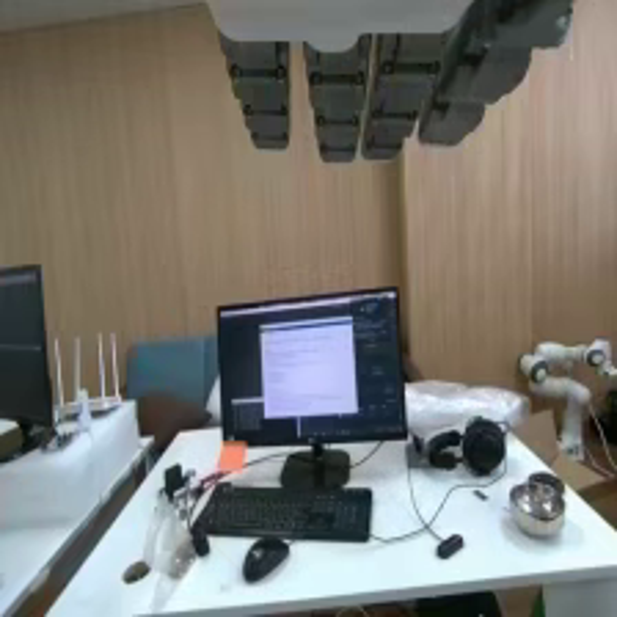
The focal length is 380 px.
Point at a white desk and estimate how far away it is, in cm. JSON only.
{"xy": [411, 557], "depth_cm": 80.3}
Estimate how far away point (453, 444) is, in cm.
114.2
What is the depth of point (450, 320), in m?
2.599
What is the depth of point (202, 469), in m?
1.222
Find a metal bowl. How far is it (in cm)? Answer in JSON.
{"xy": [538, 508], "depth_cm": 82.9}
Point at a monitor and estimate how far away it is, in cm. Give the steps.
Position in the image: (312, 373)
Endpoints: (221, 396), (403, 384)
Size in the image = sqrt((403 - 221)^2 + (396 - 384)^2) = 182 px
Real size: about 53.7 cm
Distance = focal length * real size / size in the image = 380 * 53.7 / 182 = 112.1 cm
